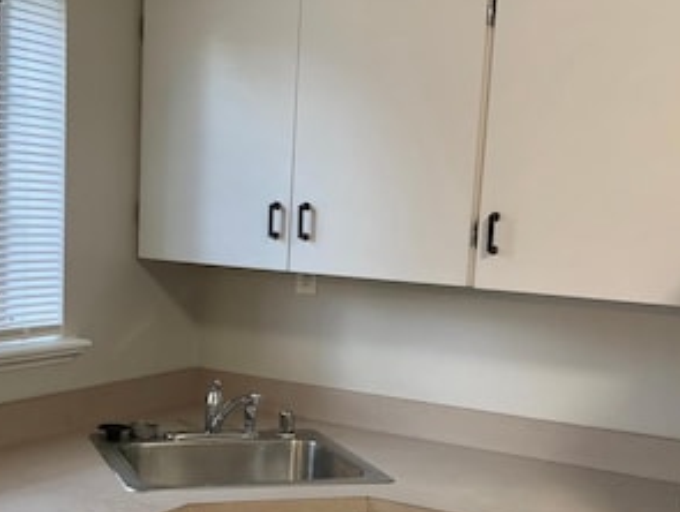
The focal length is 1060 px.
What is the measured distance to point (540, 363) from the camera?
108 inches

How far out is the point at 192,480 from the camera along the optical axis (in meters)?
2.73

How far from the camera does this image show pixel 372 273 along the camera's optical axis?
265 cm

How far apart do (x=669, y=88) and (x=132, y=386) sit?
1.59m

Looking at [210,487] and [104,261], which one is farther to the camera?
[104,261]

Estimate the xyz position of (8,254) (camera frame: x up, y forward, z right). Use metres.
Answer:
(0.00, 2.59, -0.82)

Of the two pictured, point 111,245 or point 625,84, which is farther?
point 111,245

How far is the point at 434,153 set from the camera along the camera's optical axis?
2559mm

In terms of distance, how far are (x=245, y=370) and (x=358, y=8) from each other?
1.13 meters

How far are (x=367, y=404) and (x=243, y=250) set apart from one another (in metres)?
0.56

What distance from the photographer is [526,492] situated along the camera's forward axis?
93.7 inches

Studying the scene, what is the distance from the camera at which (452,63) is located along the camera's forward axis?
253 centimetres

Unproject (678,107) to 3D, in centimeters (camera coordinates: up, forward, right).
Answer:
(30, 230, 70)

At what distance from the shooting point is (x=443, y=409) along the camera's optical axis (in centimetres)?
285

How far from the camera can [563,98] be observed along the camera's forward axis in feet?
7.93

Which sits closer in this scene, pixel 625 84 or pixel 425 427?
pixel 625 84

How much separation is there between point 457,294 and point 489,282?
1.12ft

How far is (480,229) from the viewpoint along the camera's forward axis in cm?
251

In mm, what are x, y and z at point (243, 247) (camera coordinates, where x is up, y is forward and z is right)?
(20, 2815, -258)

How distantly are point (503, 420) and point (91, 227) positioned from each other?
3.95 feet

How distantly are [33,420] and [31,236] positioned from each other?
47 centimetres
